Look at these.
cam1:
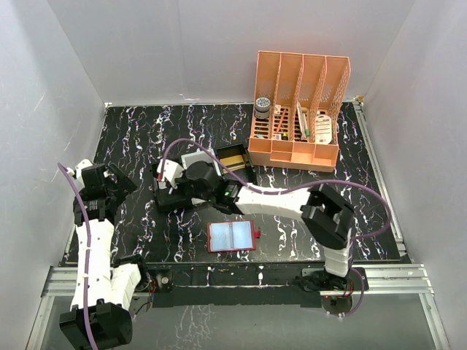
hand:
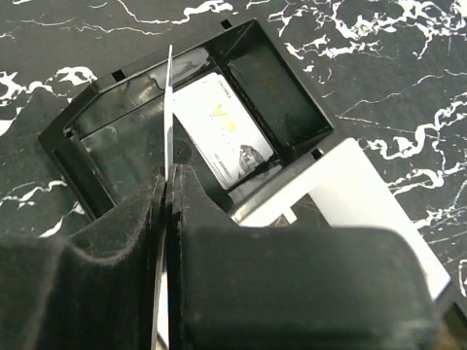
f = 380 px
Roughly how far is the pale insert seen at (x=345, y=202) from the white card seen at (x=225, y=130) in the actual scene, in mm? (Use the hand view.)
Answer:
Approximately 113 mm.
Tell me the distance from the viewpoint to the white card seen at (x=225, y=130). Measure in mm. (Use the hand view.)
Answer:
Approximately 329 mm.
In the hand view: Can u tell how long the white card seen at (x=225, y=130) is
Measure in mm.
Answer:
Approximately 92 mm.
